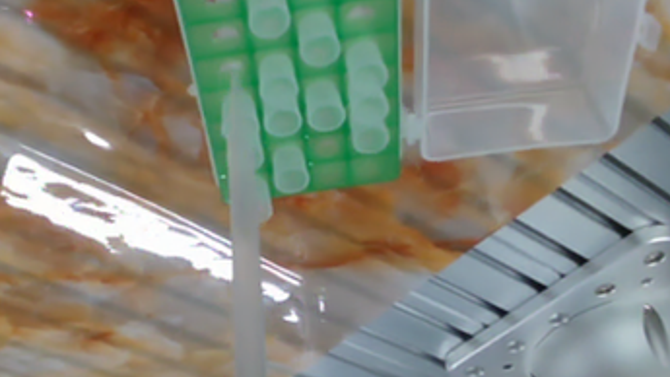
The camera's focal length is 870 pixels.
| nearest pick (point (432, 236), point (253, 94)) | point (253, 94) |
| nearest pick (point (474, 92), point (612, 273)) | point (474, 92) |
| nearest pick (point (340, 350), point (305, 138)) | point (305, 138) |
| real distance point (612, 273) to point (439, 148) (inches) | 13.5 |
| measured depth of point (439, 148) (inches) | 16.6 |
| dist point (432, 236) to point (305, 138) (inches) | 11.8 |
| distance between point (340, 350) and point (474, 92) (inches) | 15.4 |
